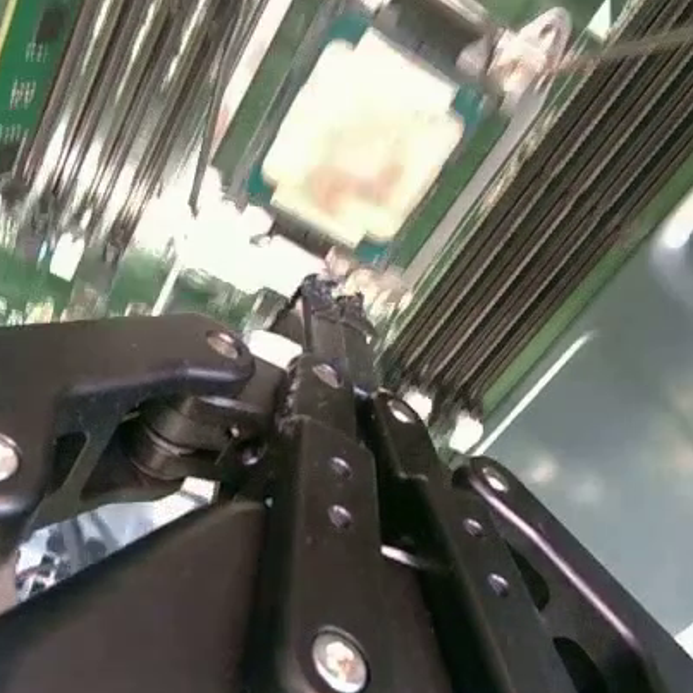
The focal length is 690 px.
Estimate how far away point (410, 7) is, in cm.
16.6
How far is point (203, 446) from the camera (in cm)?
11.0
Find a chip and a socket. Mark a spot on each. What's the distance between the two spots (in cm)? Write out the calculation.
Chip: pixel (360, 128), depth ≈ 17.7 cm
Socket: pixel (456, 152), depth ≈ 18.3 cm
Difference in the image plane ≈ 2.7 cm
Depth difference = 18.3 − 17.7 = 0.6 cm
Total distance = √(difference in the image plane² + depth difference²) = √(2.7² + 0.6²) = 2.8 cm
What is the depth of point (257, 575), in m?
0.076
